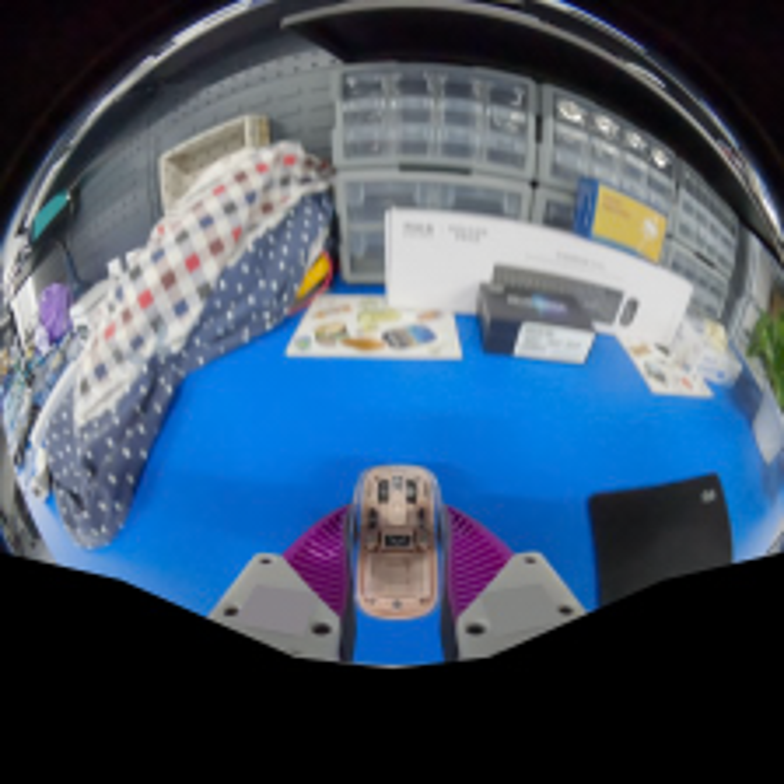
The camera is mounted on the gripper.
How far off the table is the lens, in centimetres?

21.9 centimeters

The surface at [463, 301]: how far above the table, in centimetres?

2.3 centimeters

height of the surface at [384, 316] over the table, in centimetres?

0.0 centimeters

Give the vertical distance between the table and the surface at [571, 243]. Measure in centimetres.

13.4 centimeters

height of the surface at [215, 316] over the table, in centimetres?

5.7 centimeters

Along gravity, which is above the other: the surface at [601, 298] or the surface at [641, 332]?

The surface at [601, 298]

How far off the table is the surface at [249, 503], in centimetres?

0.0 centimeters

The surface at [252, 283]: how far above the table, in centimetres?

8.0 centimeters

